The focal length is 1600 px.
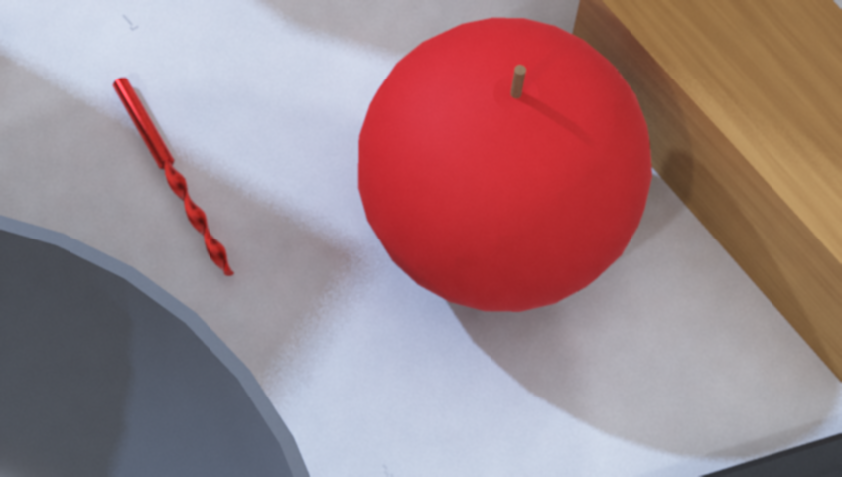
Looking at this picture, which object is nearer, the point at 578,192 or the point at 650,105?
the point at 578,192

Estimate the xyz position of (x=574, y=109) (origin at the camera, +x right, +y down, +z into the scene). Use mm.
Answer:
(34, -29, 359)

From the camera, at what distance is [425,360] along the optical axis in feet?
1.311

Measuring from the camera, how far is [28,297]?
13.57 inches

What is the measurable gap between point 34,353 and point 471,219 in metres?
0.101

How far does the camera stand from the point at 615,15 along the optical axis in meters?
0.399

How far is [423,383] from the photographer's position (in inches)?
15.63

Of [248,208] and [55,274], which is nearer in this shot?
[55,274]

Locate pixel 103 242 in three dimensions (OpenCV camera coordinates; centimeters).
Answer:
(-8.1, 0.1, 41.1)

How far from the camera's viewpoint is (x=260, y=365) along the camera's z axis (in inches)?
15.64

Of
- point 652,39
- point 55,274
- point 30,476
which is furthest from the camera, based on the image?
point 652,39

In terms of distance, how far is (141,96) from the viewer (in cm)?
43.0

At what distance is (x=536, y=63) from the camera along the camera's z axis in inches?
14.31

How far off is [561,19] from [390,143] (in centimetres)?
10.2

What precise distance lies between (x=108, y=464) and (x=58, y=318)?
37 mm

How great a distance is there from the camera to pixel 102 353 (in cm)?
34.8

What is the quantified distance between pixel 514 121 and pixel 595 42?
7.0 centimetres

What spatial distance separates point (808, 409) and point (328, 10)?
0.553 feet

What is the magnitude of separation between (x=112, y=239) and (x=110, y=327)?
0.074 m

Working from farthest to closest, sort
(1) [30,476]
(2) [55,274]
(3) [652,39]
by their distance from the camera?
(3) [652,39] → (1) [30,476] → (2) [55,274]

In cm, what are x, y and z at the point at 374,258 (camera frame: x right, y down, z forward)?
(-1.2, 0.5, 41.2)

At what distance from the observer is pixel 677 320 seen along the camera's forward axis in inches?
16.03
